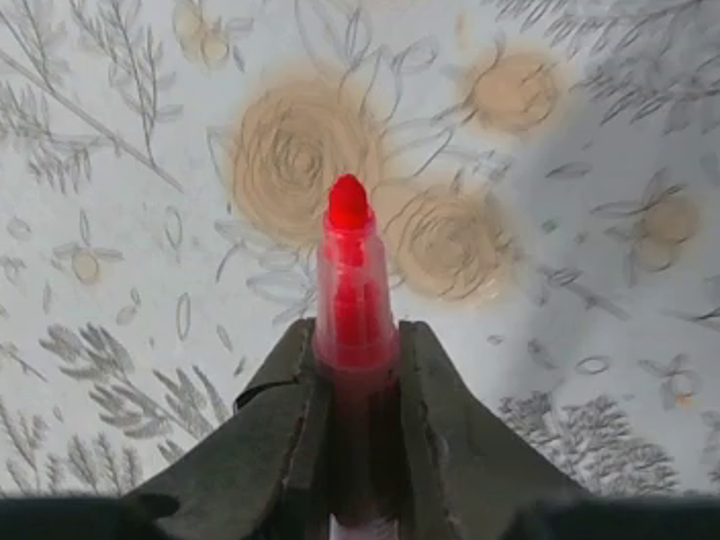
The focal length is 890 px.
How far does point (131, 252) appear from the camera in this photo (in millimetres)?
249

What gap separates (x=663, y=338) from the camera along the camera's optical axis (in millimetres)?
197

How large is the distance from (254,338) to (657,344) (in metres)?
0.103

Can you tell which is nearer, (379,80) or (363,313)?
(363,313)

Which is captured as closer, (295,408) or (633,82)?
(295,408)

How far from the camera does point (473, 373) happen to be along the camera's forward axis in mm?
216

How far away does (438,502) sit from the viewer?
7.7 cm

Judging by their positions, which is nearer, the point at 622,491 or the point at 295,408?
the point at 295,408

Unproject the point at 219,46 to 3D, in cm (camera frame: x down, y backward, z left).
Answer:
(-5.8, -22.6, 3.6)

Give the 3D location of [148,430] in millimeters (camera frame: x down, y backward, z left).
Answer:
(46, -260, 61)

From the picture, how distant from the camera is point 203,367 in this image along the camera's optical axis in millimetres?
247

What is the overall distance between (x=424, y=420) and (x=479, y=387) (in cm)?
11.9

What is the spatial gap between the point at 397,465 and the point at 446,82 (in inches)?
4.34

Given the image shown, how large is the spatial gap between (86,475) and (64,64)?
12.3cm

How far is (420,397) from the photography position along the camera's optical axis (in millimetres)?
107

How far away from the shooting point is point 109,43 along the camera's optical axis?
9.39 inches

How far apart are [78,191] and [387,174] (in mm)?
95

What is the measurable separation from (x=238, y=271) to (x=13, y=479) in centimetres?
11.3

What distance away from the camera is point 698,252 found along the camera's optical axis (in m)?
0.190

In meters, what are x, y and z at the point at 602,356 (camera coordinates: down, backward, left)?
(0.020, -0.203, -0.056)

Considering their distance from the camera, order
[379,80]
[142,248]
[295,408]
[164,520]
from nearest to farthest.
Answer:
[164,520] → [295,408] → [379,80] → [142,248]

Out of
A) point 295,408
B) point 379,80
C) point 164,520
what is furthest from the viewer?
point 379,80

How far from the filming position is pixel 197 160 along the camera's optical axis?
235 mm
